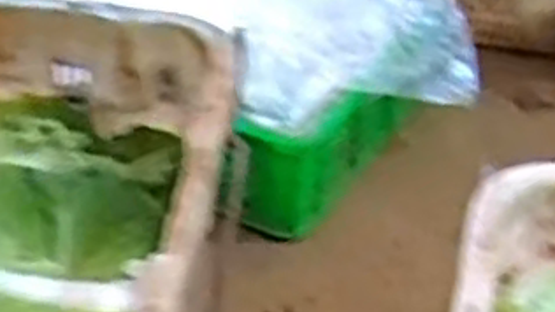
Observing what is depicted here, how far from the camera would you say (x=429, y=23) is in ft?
4.22

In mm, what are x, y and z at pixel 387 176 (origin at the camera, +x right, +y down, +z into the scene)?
(136, 25, 1316)

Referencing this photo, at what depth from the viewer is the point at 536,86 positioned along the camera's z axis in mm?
1400

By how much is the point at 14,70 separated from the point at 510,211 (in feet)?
1.54

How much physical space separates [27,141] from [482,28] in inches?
32.46

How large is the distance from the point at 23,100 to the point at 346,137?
40.9 cm

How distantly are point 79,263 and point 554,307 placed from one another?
1.116 ft

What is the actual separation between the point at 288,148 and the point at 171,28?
1.011 feet

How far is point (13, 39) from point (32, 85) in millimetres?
48

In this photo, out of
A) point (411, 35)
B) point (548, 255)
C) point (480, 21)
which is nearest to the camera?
point (548, 255)

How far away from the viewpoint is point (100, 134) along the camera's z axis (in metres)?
0.97

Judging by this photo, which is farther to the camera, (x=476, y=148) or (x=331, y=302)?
(x=476, y=148)

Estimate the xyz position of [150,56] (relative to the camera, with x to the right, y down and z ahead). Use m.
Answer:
(-0.107, -0.083, 0.900)

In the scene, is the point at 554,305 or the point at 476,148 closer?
the point at 554,305

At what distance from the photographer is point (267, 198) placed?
1.16 m

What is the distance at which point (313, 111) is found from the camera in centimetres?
119.8

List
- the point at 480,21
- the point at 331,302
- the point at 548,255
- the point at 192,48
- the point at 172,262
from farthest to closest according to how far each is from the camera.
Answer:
the point at 480,21 → the point at 331,302 → the point at 192,48 → the point at 548,255 → the point at 172,262

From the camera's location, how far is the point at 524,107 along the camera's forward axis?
4.566ft

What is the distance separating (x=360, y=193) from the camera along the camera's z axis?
1.29 m

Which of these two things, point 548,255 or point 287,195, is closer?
point 548,255

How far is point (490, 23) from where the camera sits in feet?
4.86

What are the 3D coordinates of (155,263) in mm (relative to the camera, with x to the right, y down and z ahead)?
(-74, 66, 656)

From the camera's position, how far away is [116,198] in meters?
0.82
